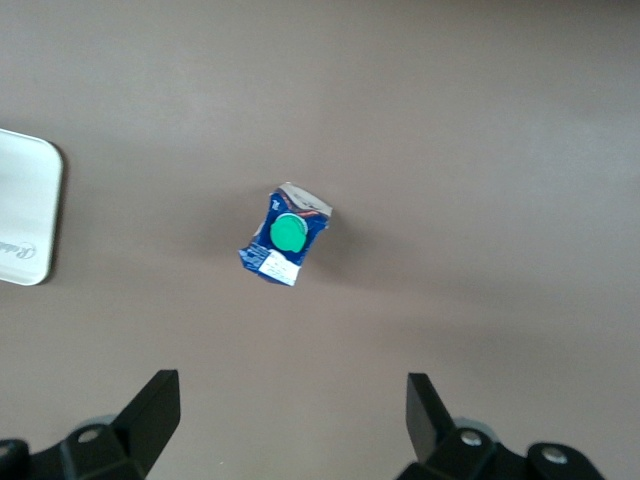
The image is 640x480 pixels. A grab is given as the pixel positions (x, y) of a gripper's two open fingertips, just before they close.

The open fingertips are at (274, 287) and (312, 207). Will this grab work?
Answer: Yes

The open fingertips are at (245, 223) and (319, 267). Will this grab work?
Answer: Yes

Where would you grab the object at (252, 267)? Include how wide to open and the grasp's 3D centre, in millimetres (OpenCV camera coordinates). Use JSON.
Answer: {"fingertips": [[251, 223], [316, 259]], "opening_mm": 73, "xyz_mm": [-38, 0, 385]}

